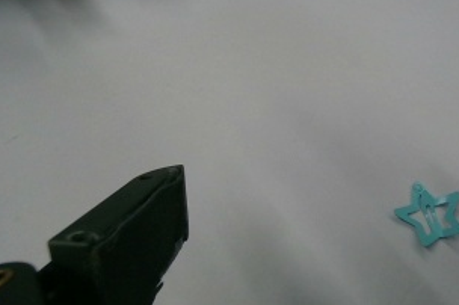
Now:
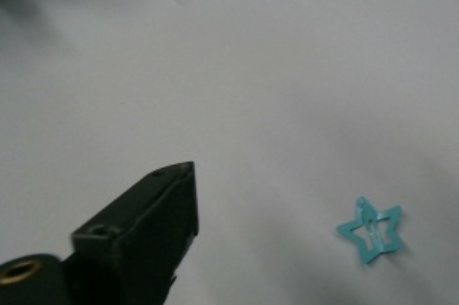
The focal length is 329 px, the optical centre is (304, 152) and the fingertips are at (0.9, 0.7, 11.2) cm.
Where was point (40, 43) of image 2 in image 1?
[87, 26]
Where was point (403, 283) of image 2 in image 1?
out of view
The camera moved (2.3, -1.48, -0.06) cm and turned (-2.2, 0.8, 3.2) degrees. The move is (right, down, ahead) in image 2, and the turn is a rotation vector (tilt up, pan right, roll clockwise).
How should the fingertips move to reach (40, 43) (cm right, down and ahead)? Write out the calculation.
In image 1: (87, 26)
Lens distortion: small
Without the rotation = (87, 26) rotated by (2.2, -0.8, -3.2) degrees = (70, 23)
Shift in x = 70 - 40 = 30 px
Pixels from centre = 70 - 304 = -234 px
Depth = (focal length × move right - pixels from centre × move ahead) / shift = (329 × 2.3 - (-234) × (-0.06)) / 30 = (756.7 - 14.04) / 30 = 742.66 / 30 = 24.8 cm
Right of the camera ≈ -20.1 cm
Down from the camera ≈ -8.3 cm
Offset = (right, down, depth) - fingertips = (-20.1, -8.3, 24.8) - (0.9, 0.7, 11.2) = (-21.0, -9.0, 13.6) cm
Between the fingers? no
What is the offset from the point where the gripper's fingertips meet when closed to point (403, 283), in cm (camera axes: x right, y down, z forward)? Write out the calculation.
In image 1: out of view, so can't triangulate
Estimated depth ≈ 12.7 cm
Right of the camera = (x - centre x) × depth / focal length = (403 - 304) × 12.7 / 329 = 3.8 cm
Down from the camera = (y - centre y) × depth / focal length = (283 - 152) × 12.7 / 329 = 5.1 cm
Offset = (right, down, depth) - fingertips = (3.8, 5.1, 12.7) - (0.9, 0.7, 11.2) = (2.9, 4.4, 1.5) cm
Between the fingers? no
